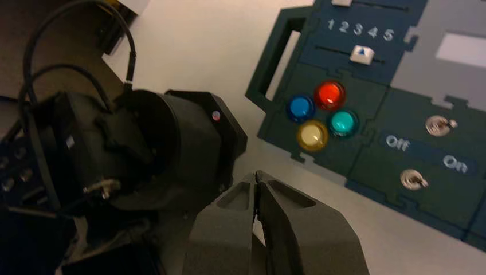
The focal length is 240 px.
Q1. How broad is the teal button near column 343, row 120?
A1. about 2.3 centimetres

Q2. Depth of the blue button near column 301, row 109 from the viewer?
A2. about 26.5 centimetres

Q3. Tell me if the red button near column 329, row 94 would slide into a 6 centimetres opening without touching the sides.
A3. yes

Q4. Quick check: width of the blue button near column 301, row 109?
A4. about 2.9 centimetres

